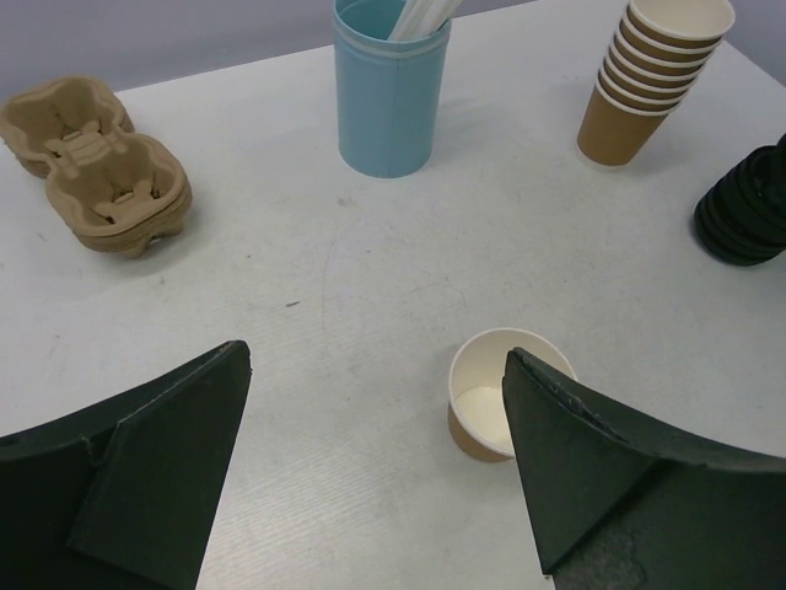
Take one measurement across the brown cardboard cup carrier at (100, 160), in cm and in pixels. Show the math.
True size ~ 9.3 cm
Endpoints: (49, 199), (137, 134)
Size in pixels = sqrt((137 - 49)**2 + (199 - 134)**2) = 109 px
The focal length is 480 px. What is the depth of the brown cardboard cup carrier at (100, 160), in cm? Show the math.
Distance = focal length * true size / size in pixels = 480 * 9.3 / 109 = 41.0 cm
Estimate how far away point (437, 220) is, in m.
0.49
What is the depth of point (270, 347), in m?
0.42
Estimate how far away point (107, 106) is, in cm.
45.3
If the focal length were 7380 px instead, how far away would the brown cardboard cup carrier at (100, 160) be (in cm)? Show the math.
Distance = focal length * true size / size in pixels = 7380 * 9.3 / 109 = 629.7 cm
